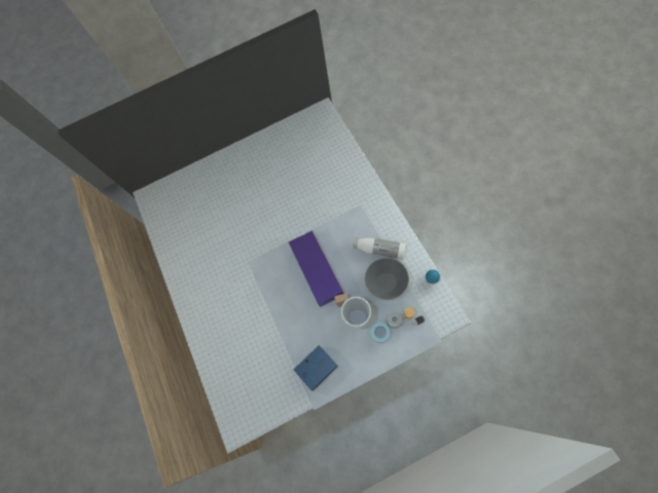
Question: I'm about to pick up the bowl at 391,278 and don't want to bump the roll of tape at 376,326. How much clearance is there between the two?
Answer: approx. 61 mm

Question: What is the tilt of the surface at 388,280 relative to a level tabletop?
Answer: approx. 0 degrees

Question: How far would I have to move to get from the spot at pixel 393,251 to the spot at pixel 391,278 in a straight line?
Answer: approx. 78 mm

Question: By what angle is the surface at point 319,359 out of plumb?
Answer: approx. 84 degrees

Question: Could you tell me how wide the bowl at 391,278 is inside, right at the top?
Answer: approx. 112 mm

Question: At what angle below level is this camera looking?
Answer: approx. 69 degrees

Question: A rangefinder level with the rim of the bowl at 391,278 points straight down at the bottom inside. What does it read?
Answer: approx. 42 mm

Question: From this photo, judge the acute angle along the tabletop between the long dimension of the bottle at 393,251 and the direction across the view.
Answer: approx. 13 degrees

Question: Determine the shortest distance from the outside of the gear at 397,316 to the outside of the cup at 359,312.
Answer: approx. 48 mm

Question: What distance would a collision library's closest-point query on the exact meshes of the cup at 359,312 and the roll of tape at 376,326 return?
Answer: approx. 18 mm

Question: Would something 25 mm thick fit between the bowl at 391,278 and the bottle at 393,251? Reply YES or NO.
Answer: NO

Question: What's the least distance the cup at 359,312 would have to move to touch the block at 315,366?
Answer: approx. 93 mm

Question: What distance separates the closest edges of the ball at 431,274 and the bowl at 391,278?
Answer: approx. 50 mm

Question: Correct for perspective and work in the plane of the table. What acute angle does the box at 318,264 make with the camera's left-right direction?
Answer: approx. 64 degrees

